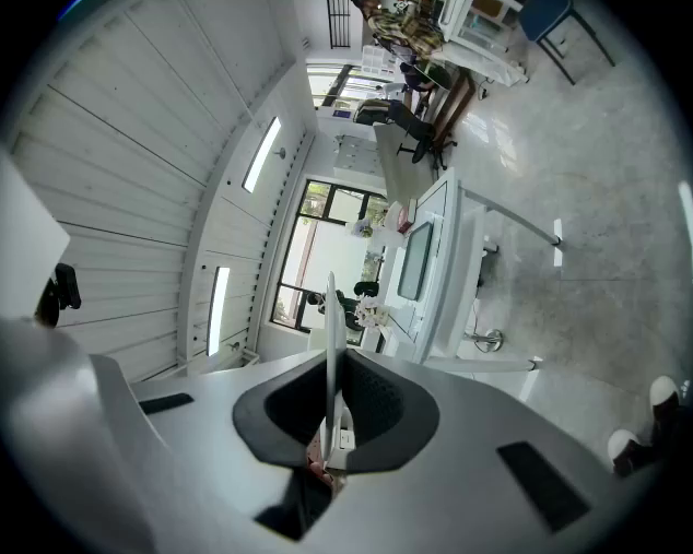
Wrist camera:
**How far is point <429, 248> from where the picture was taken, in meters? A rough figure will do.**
approximately 0.63 meters

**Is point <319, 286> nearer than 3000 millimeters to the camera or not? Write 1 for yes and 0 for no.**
0

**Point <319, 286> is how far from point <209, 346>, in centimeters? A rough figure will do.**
approximately 249 centimeters

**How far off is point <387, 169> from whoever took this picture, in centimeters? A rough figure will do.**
approximately 272 centimeters

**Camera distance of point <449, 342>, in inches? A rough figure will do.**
approximately 24 inches

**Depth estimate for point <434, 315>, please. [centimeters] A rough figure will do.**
approximately 51 centimeters

